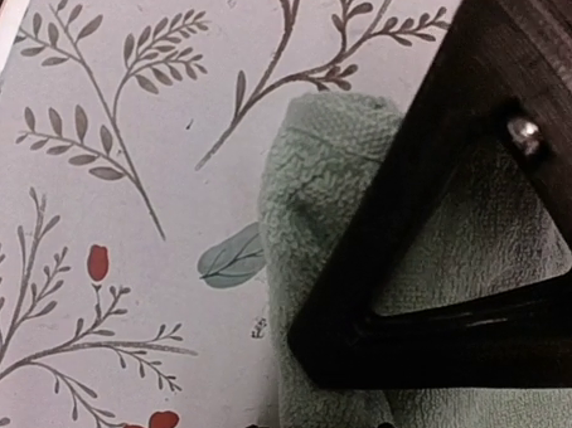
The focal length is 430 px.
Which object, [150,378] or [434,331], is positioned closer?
[434,331]

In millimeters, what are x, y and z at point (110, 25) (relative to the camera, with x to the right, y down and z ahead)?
(-45, -48, 97)

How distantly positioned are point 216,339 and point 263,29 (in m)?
0.08

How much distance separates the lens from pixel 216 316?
0.337ft

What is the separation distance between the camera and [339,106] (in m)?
0.08

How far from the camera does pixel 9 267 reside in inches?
3.56

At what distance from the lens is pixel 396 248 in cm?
6.9

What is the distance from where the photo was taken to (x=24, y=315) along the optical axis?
0.09 metres

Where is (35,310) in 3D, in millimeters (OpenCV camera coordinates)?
(-62, 23, 92)

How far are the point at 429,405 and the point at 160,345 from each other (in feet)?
0.24

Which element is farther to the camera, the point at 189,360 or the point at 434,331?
the point at 189,360

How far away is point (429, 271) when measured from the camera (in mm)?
109

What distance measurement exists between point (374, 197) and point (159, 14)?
75mm

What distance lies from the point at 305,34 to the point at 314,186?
0.05m

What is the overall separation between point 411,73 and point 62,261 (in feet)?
0.35

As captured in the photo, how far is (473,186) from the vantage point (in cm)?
10.7

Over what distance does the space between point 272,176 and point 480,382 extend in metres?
0.06

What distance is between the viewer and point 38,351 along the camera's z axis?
0.09m

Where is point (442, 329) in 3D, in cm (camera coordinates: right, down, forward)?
(2.8, 2.1, 7.2)

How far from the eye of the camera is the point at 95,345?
95 mm

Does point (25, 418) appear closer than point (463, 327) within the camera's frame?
No
